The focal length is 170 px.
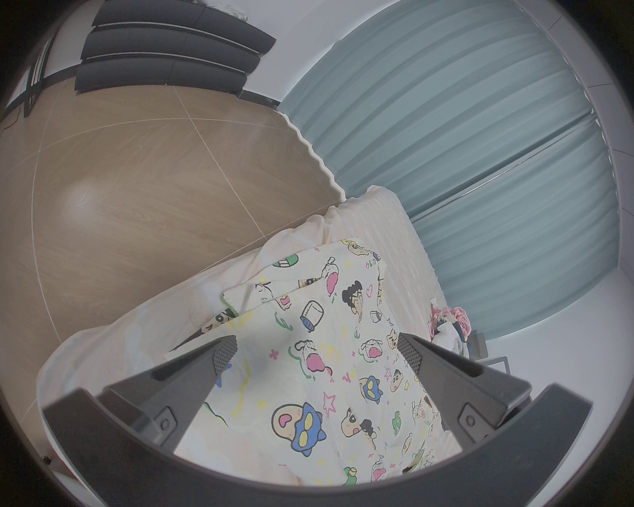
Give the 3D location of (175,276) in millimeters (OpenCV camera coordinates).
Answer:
(-428, 71, 429)

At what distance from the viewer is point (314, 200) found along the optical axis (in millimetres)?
1155

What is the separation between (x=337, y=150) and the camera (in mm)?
1405

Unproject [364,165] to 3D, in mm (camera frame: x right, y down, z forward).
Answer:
(415, -757, 1354)

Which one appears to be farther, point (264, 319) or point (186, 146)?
point (186, 146)

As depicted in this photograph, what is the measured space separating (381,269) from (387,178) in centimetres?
128.8

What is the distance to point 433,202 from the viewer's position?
3.885ft

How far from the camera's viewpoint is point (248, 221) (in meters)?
0.708

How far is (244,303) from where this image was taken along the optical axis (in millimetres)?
140

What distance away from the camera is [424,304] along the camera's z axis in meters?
0.563

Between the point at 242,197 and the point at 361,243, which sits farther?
the point at 242,197

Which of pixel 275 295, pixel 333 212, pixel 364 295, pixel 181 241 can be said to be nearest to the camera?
pixel 275 295

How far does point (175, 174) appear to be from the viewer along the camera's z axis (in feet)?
1.713

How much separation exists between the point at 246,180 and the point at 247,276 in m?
0.781

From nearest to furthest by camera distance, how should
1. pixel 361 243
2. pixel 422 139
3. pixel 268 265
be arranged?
pixel 268 265, pixel 361 243, pixel 422 139

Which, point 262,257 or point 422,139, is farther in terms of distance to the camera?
point 422,139

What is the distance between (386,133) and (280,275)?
59.06 inches

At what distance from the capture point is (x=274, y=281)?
0.176 m

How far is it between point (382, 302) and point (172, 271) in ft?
1.911

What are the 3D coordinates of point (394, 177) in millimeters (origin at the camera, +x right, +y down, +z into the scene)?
(643, -627, 1268)

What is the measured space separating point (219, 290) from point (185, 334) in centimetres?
5.2

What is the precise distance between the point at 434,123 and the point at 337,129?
0.802m

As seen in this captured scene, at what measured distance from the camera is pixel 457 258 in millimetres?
1234
